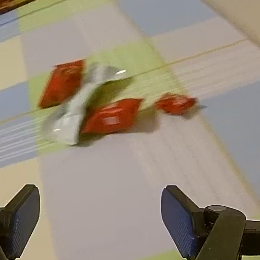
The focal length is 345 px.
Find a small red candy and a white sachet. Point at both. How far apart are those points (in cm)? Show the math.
Small red candy: at (174, 105), depth ≈ 35.2 cm
White sachet: at (82, 101), depth ≈ 38.1 cm
Gap in the image plane ≈ 9.7 cm
Depth gap = 38.1 − 35.2 = 2.9 cm
Total distance = √(gap in the image plane² + depth gap²) = √(9.7² + 2.9²) = 10.1 cm
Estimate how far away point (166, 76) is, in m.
0.413
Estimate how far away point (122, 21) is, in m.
0.532
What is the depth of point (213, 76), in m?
0.389
